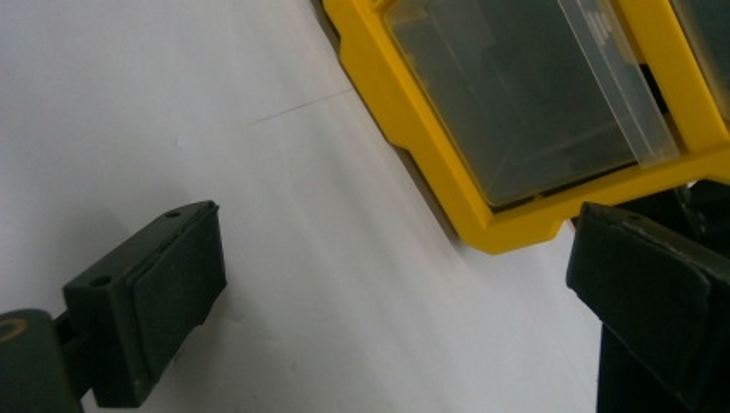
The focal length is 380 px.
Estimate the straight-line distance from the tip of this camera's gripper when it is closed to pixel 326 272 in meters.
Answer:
0.040

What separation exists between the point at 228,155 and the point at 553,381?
0.236m

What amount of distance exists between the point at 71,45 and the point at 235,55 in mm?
53

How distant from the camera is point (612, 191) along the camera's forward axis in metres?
0.154

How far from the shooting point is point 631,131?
140mm

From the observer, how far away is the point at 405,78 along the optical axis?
179mm

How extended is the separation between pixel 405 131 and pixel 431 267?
0.069 metres

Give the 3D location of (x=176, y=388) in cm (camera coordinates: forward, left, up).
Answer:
(9.3, 4.7, -4.6)

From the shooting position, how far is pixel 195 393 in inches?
3.77

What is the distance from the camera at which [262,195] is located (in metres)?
0.131

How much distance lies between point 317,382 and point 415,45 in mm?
149

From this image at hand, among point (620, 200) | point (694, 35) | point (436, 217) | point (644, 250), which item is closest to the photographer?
point (644, 250)

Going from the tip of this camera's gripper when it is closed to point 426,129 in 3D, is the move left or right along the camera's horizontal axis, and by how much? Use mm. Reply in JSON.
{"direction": "right", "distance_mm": 21}

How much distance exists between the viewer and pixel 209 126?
12.5cm

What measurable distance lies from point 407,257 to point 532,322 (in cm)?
12.4

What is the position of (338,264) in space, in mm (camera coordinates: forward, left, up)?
(144, 10, -22)

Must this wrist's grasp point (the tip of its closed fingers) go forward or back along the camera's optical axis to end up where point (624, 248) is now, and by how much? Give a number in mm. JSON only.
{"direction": "back", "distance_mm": 34}

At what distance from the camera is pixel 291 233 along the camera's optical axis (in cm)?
13.4

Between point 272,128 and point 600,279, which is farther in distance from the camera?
point 272,128

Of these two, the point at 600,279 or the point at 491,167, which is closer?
the point at 600,279

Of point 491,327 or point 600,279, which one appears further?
point 491,327

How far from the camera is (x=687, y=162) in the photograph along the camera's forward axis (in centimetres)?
13.7

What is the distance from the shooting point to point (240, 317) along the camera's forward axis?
111 millimetres

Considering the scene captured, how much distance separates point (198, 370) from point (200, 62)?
0.100 metres

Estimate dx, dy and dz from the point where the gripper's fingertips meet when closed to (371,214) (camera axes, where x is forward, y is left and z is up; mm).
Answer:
(55, 6, 3)

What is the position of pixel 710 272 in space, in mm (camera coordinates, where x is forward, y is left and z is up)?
(62, -57, -11)

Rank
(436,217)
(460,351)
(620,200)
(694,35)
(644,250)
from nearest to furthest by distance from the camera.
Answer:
(644,250) < (694,35) < (620,200) < (460,351) < (436,217)
